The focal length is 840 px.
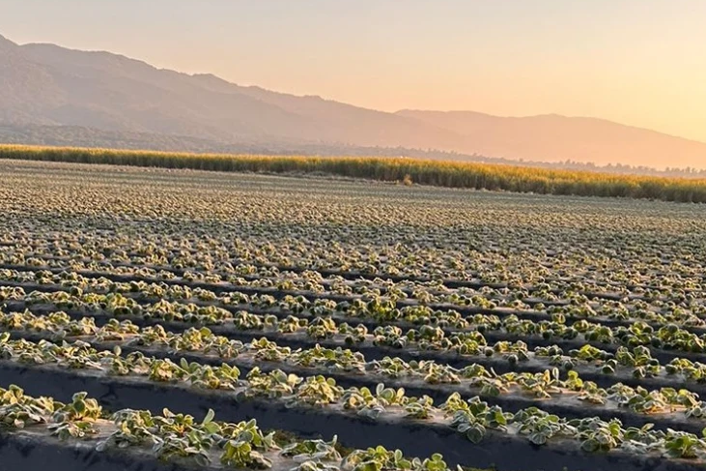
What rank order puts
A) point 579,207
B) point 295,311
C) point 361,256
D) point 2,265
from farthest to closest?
point 579,207
point 361,256
point 2,265
point 295,311

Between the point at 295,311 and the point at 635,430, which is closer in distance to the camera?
the point at 635,430

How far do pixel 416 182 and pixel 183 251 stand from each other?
4528cm

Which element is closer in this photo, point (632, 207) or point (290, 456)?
point (290, 456)

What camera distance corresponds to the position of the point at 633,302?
1552 centimetres

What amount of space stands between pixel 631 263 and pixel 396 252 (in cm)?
571

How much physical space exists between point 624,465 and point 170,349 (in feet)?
17.1

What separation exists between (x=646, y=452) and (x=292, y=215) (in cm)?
2381

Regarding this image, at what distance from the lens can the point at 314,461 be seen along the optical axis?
21.0 ft

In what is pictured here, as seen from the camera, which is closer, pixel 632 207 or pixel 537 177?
pixel 632 207

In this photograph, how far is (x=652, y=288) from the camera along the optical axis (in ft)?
56.2

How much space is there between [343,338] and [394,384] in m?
2.09

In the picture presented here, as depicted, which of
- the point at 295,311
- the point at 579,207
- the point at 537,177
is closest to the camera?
the point at 295,311

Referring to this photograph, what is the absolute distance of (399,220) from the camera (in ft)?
101

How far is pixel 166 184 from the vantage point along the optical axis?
4792cm

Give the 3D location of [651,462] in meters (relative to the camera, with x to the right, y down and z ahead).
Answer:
(2.46, 1.88, 7.27)

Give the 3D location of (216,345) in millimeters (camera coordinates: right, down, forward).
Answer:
(-1681, 1358, 10300)

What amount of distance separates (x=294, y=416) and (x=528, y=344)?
16.8 ft

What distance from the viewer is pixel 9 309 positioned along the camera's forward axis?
41.5 feet

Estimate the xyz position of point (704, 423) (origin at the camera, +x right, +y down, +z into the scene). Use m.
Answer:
(3.32, 1.78, 8.36)

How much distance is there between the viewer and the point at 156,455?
655cm

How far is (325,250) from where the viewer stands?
2064 centimetres

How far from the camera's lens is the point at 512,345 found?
11.3m
